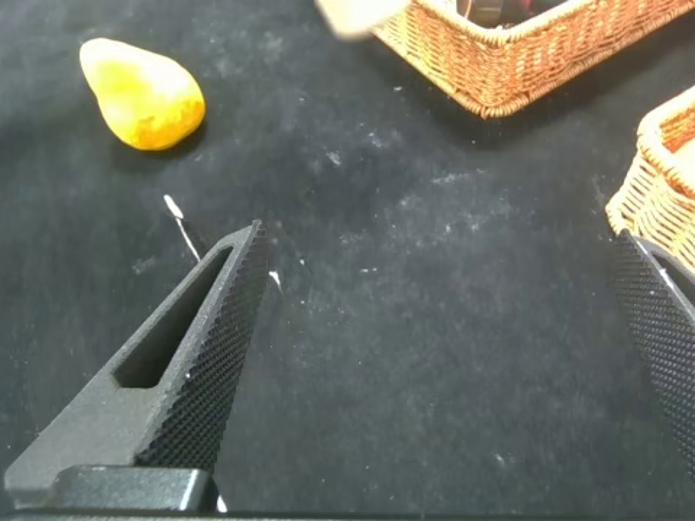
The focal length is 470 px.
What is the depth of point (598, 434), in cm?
23.0
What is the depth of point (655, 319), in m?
0.101
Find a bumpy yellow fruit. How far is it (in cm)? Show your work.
Location: (148, 91)
Opposite edges: (100, 107), (185, 69)
Apparent span = sqrt((185 - 100)^2 + (107 - 69)^2) = 93 px
Actual span: about 6.6 cm
Depth = focal length * actual span / apparent span = 470 * 6.6 / 93 = 33.4 cm
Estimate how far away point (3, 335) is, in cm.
29.3
